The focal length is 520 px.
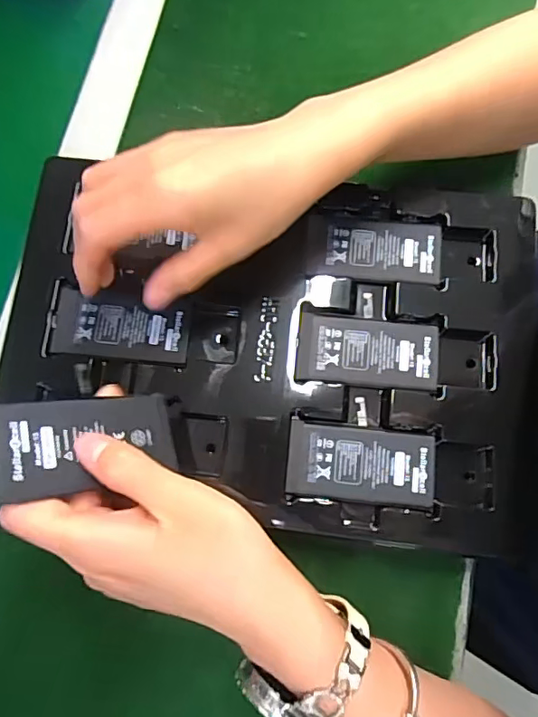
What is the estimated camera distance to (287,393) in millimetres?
323

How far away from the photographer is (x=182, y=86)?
1.319ft

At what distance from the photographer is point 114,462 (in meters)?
0.234

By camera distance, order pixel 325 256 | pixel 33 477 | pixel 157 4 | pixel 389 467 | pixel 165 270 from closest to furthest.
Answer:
pixel 33 477
pixel 165 270
pixel 389 467
pixel 325 256
pixel 157 4

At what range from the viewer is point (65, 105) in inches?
19.95

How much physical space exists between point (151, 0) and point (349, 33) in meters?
0.170

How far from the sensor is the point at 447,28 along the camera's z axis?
42.8cm

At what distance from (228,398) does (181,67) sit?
271 millimetres

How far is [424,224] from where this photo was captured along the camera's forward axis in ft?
1.159

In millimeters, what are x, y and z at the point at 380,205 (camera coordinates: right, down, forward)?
(75, -103, 357)

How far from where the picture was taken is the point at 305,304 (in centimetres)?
34.3

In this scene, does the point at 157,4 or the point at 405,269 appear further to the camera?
the point at 157,4

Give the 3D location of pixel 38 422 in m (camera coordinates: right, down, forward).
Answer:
(-0.107, 0.029, 0.238)

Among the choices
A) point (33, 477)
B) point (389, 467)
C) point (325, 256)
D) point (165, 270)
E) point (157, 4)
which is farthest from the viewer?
point (157, 4)

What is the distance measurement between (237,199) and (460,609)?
0.905 ft

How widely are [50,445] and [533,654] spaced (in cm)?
32.6

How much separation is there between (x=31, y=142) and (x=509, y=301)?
1.545ft

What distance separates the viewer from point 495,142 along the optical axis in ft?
1.160

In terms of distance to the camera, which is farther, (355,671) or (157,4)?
(157,4)

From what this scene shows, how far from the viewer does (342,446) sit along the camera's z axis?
0.320 metres

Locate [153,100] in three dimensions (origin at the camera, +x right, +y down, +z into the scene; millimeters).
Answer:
(-90, -200, 402)

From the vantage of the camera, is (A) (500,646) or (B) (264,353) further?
(A) (500,646)

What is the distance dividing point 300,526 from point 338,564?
4.5 centimetres
